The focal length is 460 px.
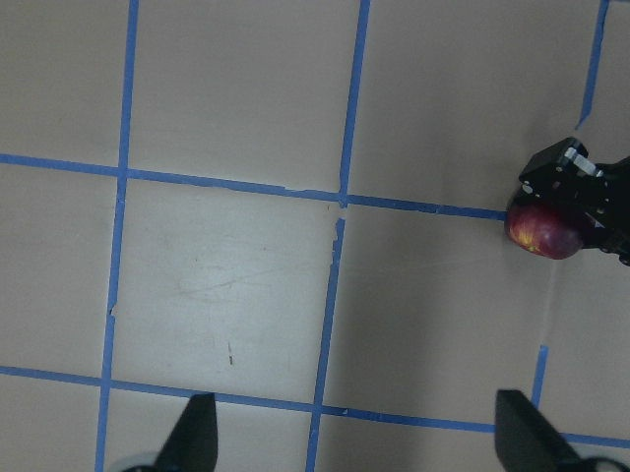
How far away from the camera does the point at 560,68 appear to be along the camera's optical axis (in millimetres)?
472

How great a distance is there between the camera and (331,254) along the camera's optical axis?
49.7cm

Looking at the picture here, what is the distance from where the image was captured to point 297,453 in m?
0.521

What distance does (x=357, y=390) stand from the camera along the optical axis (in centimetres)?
51.2

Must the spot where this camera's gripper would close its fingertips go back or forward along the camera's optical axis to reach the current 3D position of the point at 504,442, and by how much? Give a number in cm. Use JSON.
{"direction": "back", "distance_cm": 2.1}

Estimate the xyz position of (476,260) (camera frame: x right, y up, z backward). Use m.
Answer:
(0.172, -0.024, -0.495)

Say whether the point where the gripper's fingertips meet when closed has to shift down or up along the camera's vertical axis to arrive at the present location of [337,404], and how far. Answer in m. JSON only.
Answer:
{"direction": "down", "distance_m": 0.131}

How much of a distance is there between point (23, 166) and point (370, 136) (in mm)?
376

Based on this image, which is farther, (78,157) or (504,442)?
(78,157)

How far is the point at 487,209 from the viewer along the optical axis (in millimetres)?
489

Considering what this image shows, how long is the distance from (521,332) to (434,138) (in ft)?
0.767

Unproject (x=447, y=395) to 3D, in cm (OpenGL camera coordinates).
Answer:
(14.5, -17.7, -51.1)

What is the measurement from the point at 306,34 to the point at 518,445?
0.443 meters

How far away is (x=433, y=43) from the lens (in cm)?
47.2

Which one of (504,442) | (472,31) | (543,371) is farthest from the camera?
(543,371)

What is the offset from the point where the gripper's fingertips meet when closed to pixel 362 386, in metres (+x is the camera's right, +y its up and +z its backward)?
(0.038, -0.110, -0.351)

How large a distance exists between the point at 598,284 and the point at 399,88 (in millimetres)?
303

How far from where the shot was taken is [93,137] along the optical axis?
488 millimetres

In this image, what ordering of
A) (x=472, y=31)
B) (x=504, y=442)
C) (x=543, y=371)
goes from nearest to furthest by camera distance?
1. (x=504, y=442)
2. (x=472, y=31)
3. (x=543, y=371)

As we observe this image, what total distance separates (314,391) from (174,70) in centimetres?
38.0

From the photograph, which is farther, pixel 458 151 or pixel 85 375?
pixel 85 375

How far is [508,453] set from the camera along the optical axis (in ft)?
0.444

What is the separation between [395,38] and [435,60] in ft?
0.156

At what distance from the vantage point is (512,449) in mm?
133

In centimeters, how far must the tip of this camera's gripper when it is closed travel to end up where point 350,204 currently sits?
34.4

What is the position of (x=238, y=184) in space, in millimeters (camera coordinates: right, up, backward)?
(-85, 58, -491)

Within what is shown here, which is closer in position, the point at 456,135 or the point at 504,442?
the point at 504,442
